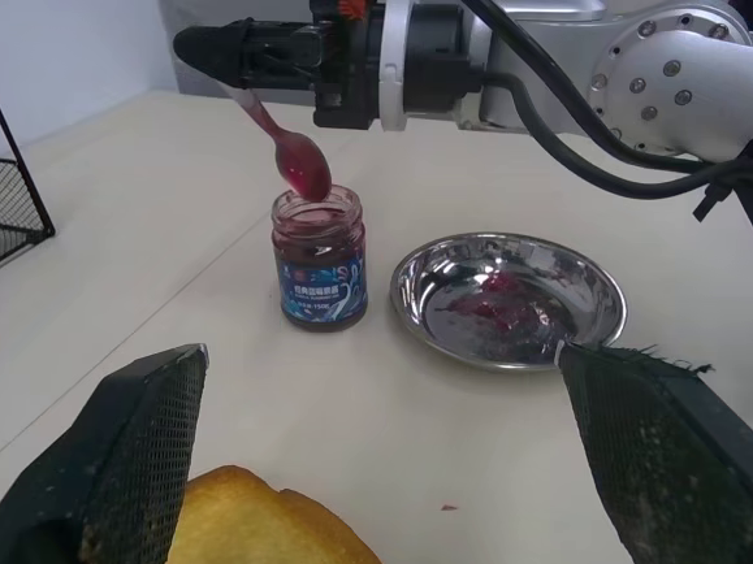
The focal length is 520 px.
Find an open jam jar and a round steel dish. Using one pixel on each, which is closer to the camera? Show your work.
Open jam jar: at (319, 260), depth ≈ 28.9 cm
Round steel dish: at (576, 278), depth ≈ 32.6 cm
Depths: 28.9 < 32.6
Closer: open jam jar
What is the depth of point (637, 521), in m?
0.08
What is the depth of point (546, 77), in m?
0.19
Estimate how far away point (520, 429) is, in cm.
26.3
